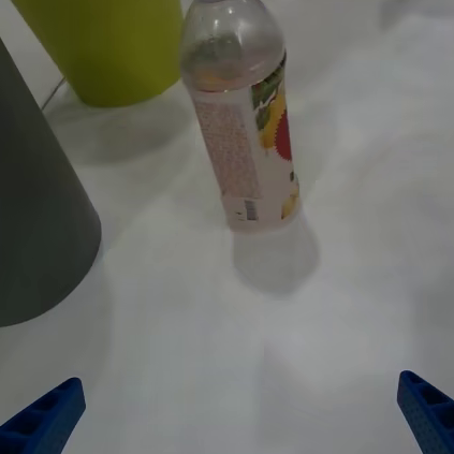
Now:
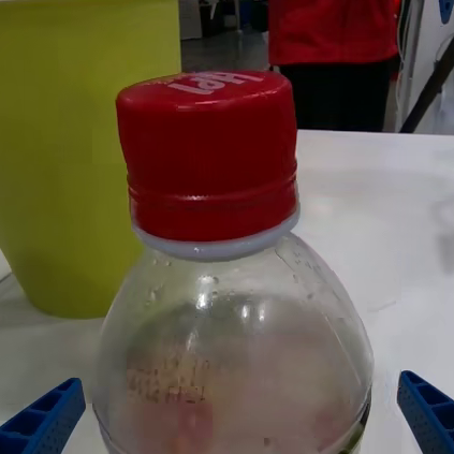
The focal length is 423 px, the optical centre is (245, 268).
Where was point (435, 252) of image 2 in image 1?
[378, 14]
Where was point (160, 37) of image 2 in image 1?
out of view
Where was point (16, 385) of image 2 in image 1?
[100, 150]
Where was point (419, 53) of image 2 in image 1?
out of view
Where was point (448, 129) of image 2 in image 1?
out of view
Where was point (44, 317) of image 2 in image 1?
[98, 109]
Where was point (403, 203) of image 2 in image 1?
out of view
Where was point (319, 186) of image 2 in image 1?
out of view
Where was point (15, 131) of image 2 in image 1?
out of view
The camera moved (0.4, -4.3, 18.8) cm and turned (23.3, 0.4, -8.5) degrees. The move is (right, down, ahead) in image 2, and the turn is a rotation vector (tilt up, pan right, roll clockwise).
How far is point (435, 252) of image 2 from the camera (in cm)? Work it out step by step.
Same point in image 1: (378, 14)
Lens distortion: small
Corrected for the turn = (378, 14) rotated by (-23.3, -0.4, 8.5) degrees = (378, 229)
Shift in x = 378 - 435 = -57 px
Pixels from centre = 378 - 245 = 133 px
Depth = (focal length * move right - pixels from centre * move ahead) / shift = (423 * 0.4 - 133 * 18.8) / (-57) = (169.2 - 2500.4) / (-57) = -2331.2 / (-57) = 40.9 cm
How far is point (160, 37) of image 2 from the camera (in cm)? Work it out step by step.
Same point in image 1: out of view, so can't triangulate
Depth by eye ≈ 27.6 cm
